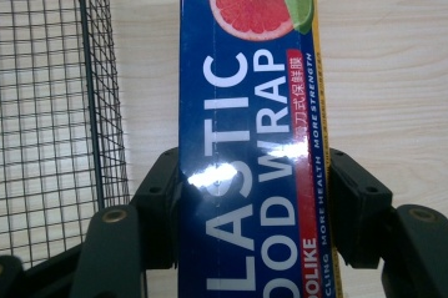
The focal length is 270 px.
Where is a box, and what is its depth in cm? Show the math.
Location: (251, 149)
Endpoints: (179, 151), (323, 148)
Size in the image = √((323 − 179)² + (151 − 148)²) = 144 px
Actual size ≈ 4.5 cm
Distance from the camera = focal length × actual size ÷ size in the image = 270 × 4.5 ÷ 144 = 8.4 cm
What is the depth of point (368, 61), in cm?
26.7
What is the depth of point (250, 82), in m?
0.087
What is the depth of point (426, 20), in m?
0.281
